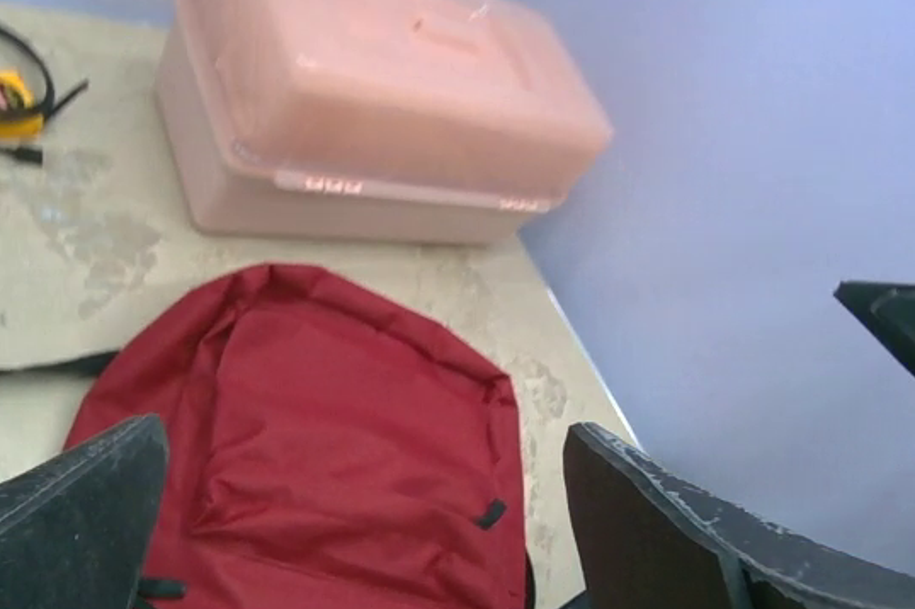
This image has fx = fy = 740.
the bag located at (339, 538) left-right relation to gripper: left
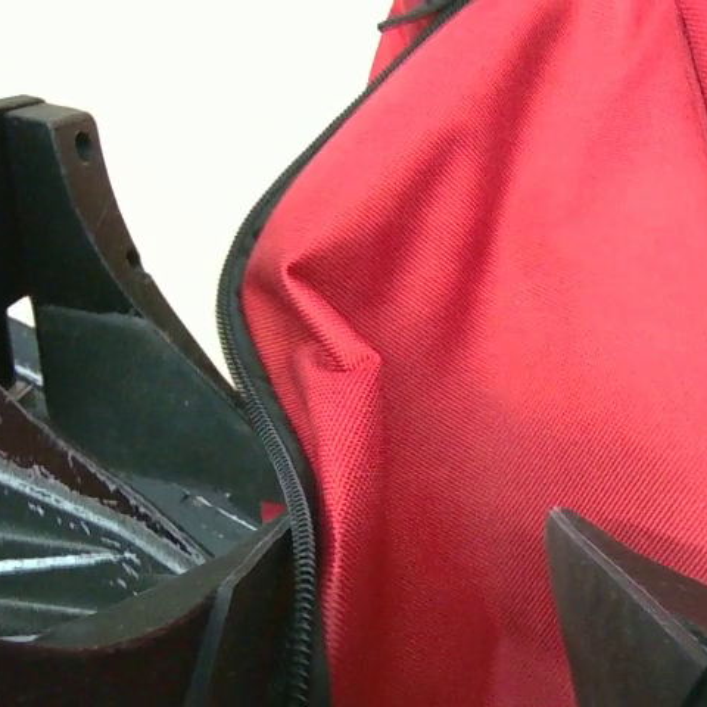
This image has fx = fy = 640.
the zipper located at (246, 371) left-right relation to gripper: left
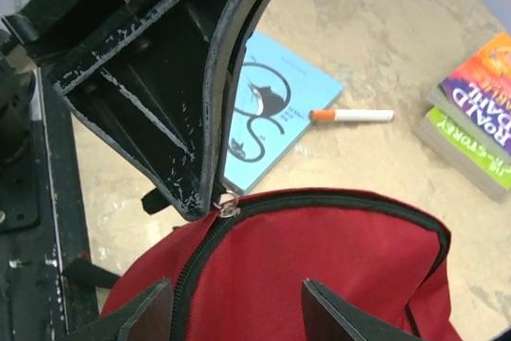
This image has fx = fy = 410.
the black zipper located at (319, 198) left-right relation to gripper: right
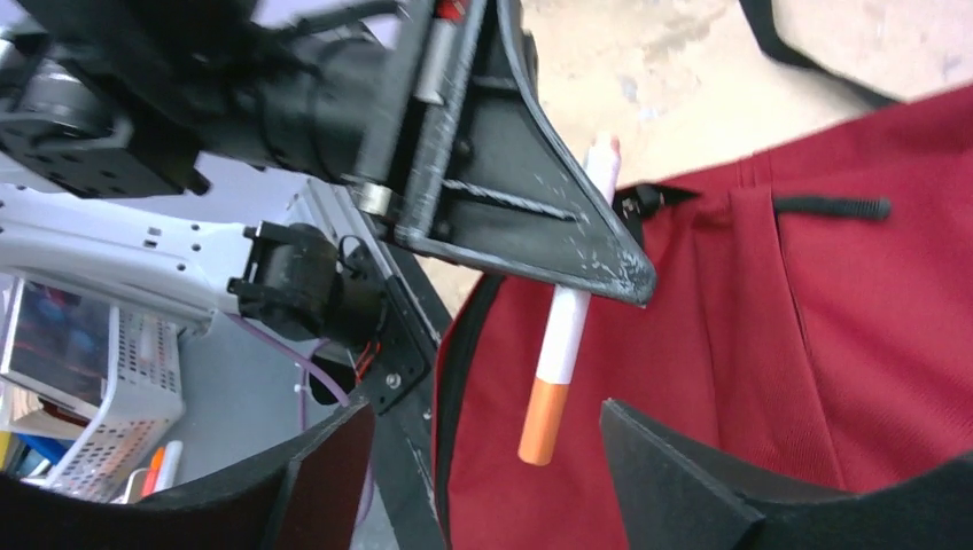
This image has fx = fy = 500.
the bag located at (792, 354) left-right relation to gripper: right
